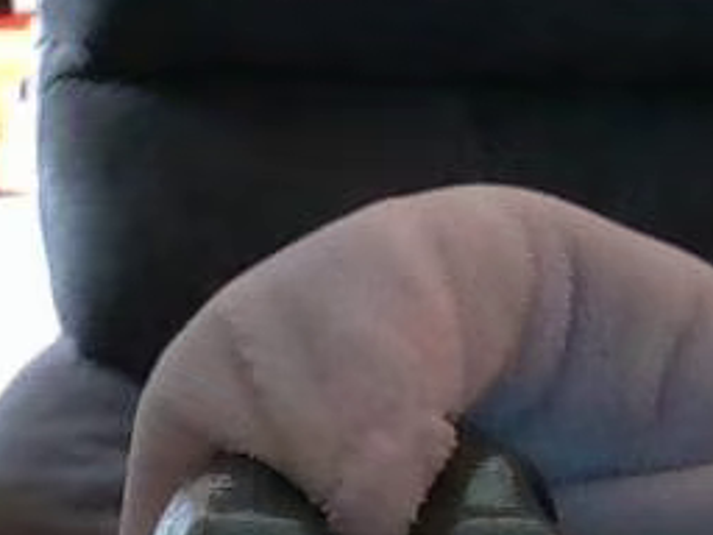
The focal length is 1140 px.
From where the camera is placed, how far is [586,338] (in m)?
0.104

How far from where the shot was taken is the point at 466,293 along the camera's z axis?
3.87 inches

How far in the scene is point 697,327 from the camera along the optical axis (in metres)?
0.108

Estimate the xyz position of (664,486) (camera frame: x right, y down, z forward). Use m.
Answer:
(0.029, 0.020, 0.106)

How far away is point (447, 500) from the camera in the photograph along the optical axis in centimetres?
7.8

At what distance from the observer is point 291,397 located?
8.4 cm

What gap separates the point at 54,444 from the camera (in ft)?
2.024

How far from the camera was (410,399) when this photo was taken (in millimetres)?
86

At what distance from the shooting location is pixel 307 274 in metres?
0.094

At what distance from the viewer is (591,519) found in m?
0.105
